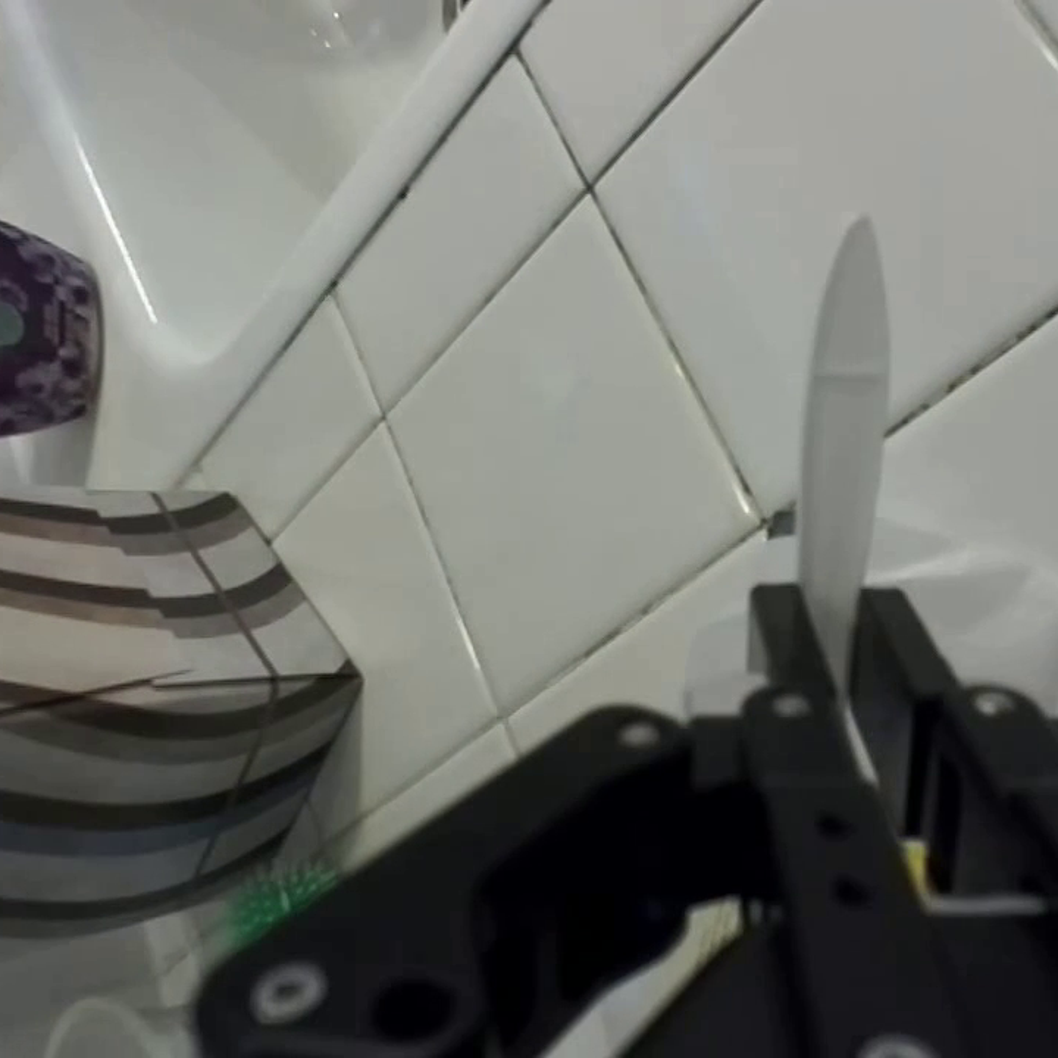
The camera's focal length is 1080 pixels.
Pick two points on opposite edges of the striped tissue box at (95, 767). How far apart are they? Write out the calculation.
True size ≈ 15.0 cm
Edge pixels: (78, 490), (105, 928)
Apparent size = √((105 - 78)² + (928 - 490)²) = 439 px
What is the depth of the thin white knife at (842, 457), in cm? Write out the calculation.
True size ≈ 1.2 cm
Edge pixels: (802, 453), (880, 461)
Apparent size = √((880 - 802)² + (461 - 453)²) = 78 px
Depth = focal length × true size / apparent size = 1080 × 1.2 / 78 = 16.6 cm
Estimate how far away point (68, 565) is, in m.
0.346
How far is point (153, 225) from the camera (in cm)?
53.1
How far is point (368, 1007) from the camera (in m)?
0.083
